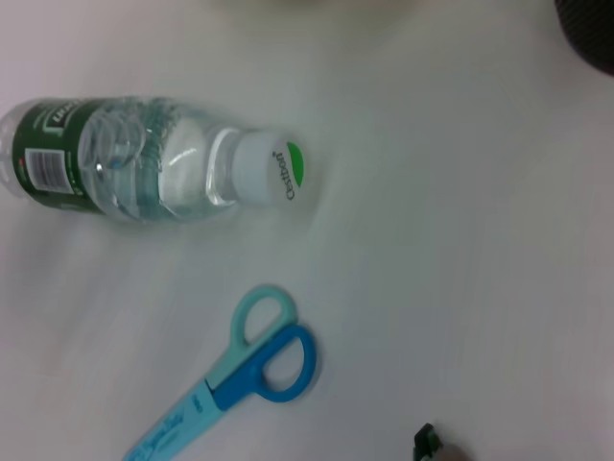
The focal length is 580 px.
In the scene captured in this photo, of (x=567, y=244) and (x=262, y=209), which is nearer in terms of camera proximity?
(x=567, y=244)

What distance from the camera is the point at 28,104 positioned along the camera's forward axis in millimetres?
309

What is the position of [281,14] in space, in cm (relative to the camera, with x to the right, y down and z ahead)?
(-1.7, -11.2, 30.3)

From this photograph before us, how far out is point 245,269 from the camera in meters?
0.276

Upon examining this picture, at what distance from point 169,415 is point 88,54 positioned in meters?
0.242

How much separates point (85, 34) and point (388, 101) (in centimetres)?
23.9

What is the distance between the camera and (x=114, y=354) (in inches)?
12.08

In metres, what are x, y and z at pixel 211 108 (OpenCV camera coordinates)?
(-0.055, -0.067, 0.314)

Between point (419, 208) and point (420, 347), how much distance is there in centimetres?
5.6

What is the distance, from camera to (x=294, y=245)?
0.869 feet

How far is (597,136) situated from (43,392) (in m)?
0.305

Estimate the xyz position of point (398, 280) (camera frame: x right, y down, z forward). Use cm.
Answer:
(3.4, 2.0, 23.5)

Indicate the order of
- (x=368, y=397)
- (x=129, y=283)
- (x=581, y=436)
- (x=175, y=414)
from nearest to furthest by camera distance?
1. (x=581, y=436)
2. (x=368, y=397)
3. (x=175, y=414)
4. (x=129, y=283)

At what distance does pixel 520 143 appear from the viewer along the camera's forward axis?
22.3 centimetres

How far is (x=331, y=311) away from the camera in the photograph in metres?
0.247

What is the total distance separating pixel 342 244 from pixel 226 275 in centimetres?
6.3

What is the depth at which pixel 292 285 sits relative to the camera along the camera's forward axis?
260 mm

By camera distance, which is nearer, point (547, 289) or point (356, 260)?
point (547, 289)

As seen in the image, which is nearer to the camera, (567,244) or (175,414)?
(567,244)

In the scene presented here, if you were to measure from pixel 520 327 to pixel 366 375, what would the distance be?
0.063 metres

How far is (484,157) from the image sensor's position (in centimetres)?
22.9

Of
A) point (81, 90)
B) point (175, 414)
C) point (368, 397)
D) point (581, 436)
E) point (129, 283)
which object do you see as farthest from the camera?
point (81, 90)

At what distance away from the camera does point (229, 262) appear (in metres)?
0.282
